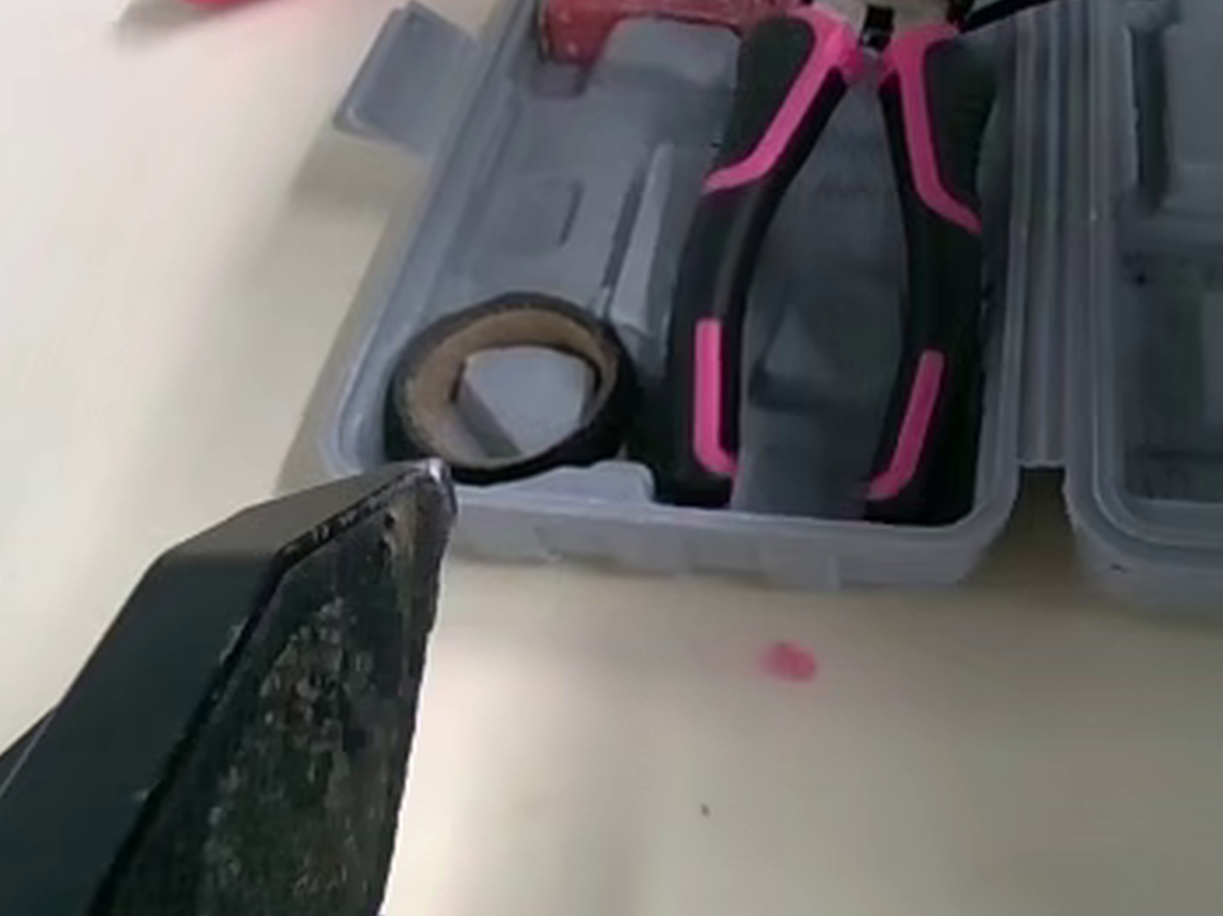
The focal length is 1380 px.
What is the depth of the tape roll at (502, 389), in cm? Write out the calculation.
Actual size ≈ 4.1 cm
Edge pixels: (388, 417), (626, 360)
Size in the image = √((626 - 388)² + (417 - 360)²) = 245 px
Depth = focal length · actual size / size in the image = 1380 · 4.1 / 245 = 23.1 cm
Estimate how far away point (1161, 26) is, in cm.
30.1
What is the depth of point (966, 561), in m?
0.212
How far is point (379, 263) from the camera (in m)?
0.283
